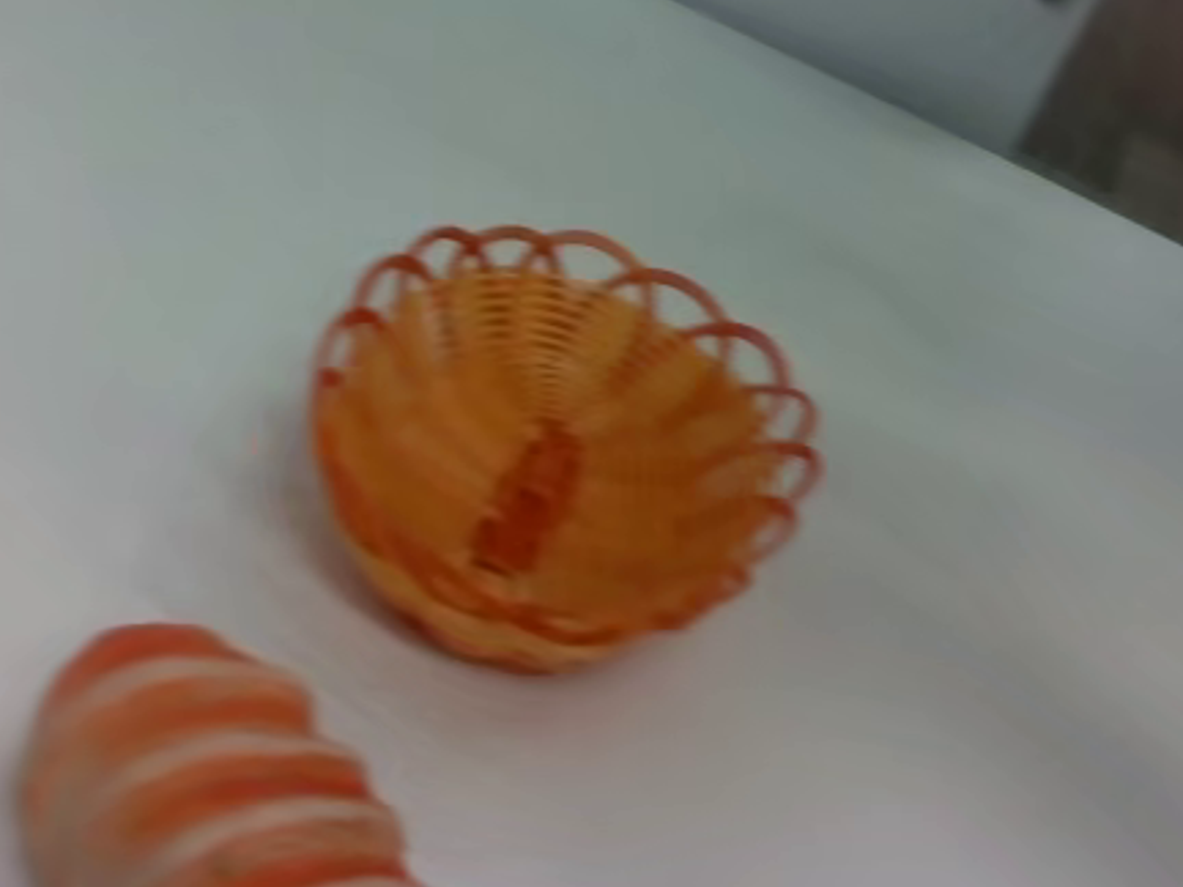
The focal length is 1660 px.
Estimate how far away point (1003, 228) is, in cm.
75.3
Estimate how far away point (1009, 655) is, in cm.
47.6
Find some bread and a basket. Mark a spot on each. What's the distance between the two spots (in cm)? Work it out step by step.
Bread: pixel (201, 784), depth ≈ 28.7 cm
Basket: pixel (382, 513), depth ≈ 39.4 cm
Difference across the image ≈ 4.1 cm
Depth difference = 39.4 - 28.7 = 10.7 cm
Straight-line distance = sqrt(difference across the image^2 + depth difference^2) = sqrt(4.1^2 + 10.7^2) = 11.5 cm
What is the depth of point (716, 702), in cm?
41.8
